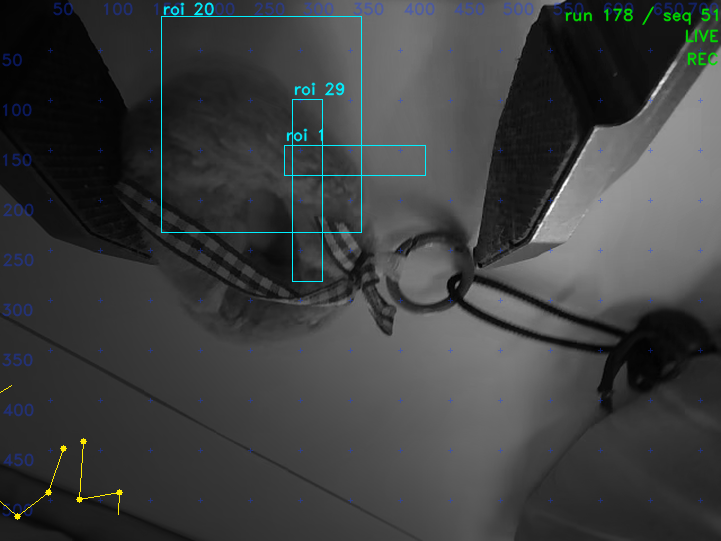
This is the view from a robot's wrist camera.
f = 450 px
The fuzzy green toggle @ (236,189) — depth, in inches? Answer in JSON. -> {"estimate_in": 3.4}
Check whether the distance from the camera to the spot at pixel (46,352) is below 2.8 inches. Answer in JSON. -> {"estimate": false}
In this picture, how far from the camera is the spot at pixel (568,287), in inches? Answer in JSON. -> {"estimate_in": 4.6}
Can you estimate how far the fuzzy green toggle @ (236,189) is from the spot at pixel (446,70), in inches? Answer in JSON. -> {"estimate_in": 1.8}
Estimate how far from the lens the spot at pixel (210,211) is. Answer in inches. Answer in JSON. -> {"estimate_in": 3.3}
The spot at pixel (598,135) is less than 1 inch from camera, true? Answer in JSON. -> {"estimate": false}
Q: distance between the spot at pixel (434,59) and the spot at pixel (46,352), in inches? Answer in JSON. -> {"estimate_in": 6.1}
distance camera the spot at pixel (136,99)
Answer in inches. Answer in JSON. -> {"estimate_in": 3.6}
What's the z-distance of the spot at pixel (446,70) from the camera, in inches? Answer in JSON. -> {"estimate_in": 3.4}
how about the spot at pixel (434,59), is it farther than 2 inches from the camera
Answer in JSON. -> {"estimate": true}
